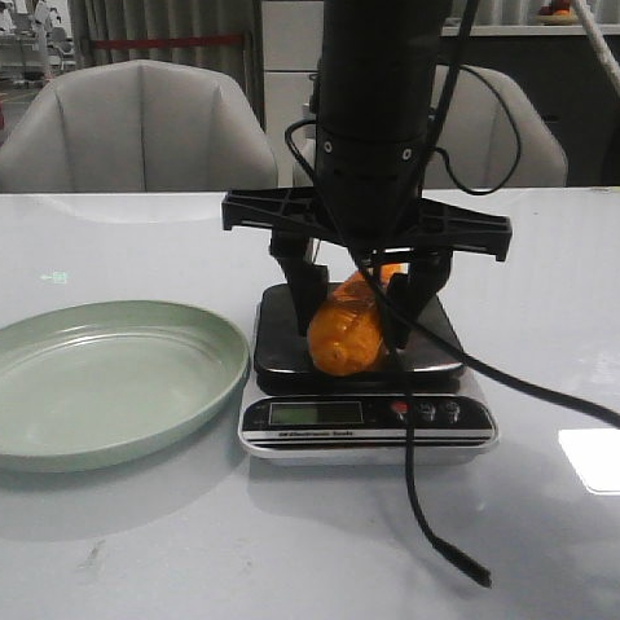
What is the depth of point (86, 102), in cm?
118.4
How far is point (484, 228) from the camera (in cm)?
35.7
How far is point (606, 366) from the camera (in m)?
0.48
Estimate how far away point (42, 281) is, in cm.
64.7
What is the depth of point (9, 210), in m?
0.89
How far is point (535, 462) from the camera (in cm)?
37.4
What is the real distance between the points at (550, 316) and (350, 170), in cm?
31.3
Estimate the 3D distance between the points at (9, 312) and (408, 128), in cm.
42.8
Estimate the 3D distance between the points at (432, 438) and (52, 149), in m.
1.01
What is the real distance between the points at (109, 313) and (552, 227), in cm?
55.7
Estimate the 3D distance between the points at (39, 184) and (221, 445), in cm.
89.7
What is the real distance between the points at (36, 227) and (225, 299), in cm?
36.0
